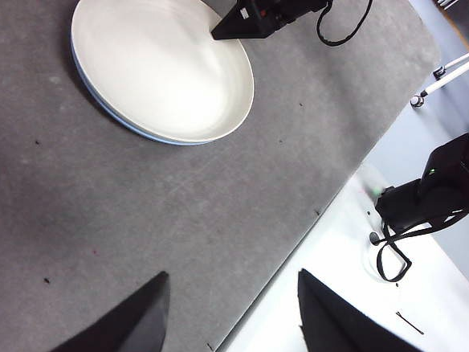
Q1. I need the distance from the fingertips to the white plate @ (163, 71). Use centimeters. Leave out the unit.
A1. 35.1

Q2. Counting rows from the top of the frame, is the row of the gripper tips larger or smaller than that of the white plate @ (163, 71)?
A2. larger

